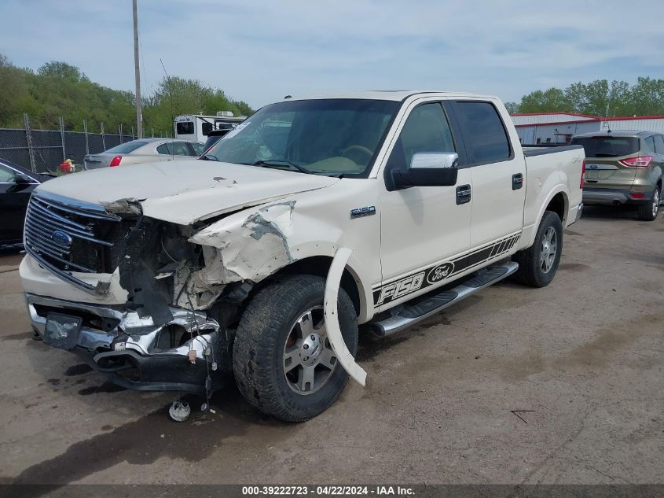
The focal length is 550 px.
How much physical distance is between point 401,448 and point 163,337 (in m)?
1.49

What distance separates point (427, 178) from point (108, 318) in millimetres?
2150

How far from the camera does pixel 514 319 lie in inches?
213

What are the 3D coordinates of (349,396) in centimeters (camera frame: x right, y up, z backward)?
(12, -102, -380)

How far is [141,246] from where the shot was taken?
2969mm

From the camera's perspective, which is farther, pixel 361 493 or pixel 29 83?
pixel 29 83

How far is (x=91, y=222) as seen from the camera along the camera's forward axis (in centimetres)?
306

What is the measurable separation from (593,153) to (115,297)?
1089 centimetres

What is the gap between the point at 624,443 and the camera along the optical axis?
3227mm

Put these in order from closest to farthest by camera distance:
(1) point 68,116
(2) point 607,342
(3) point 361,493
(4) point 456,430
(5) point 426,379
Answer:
(3) point 361,493
(4) point 456,430
(5) point 426,379
(2) point 607,342
(1) point 68,116

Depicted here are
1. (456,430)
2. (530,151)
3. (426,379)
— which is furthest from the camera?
(530,151)

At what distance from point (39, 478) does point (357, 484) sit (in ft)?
5.46

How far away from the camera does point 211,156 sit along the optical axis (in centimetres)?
450

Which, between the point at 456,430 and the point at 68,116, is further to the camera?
the point at 68,116

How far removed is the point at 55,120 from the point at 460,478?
54730 mm

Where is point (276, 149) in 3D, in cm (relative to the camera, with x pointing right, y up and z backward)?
(-42, 77, -423)

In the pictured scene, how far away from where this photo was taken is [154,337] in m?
2.92

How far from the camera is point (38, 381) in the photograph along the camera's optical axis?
396cm

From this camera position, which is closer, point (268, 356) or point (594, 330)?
point (268, 356)

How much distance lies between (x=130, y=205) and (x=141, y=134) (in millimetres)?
19588

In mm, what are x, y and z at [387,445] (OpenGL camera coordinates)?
(320, -1144, -3195)

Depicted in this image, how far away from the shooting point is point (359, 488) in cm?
282

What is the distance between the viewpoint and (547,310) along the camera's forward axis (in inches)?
223
